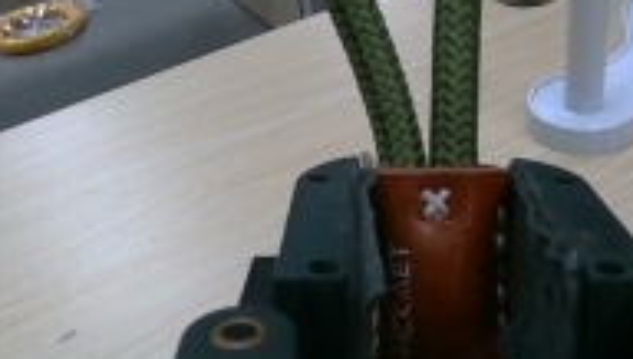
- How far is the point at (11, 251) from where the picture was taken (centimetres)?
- Approximately 37.3 centimetres
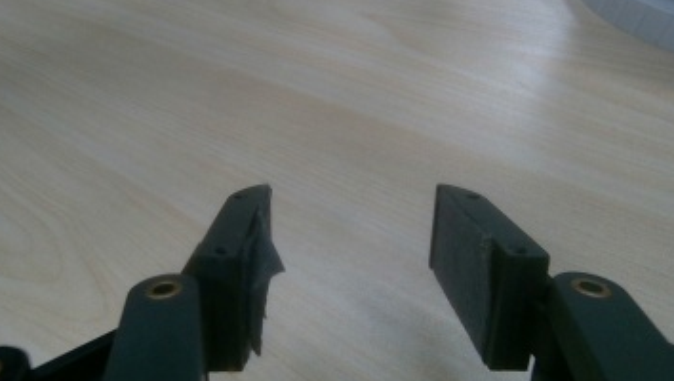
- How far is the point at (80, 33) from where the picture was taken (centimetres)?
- Approximately 30.7 centimetres
